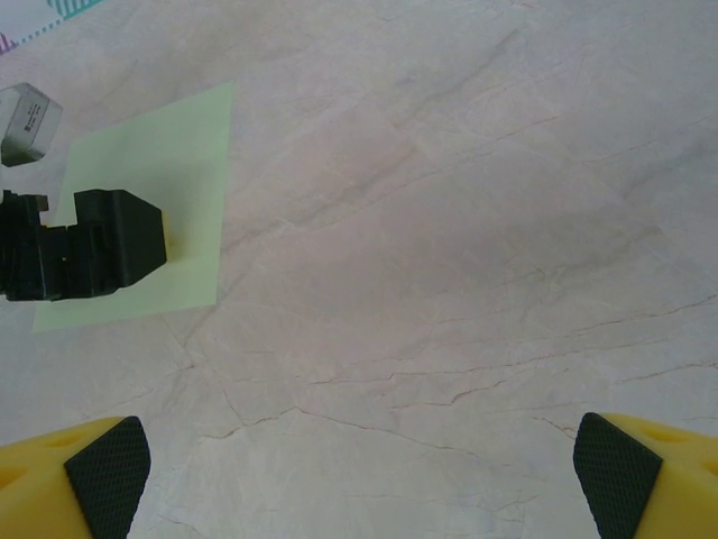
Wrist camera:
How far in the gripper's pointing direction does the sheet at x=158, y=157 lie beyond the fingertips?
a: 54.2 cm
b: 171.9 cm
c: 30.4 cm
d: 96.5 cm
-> c
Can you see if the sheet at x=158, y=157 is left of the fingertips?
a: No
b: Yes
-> b
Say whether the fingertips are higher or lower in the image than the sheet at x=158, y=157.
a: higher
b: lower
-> b
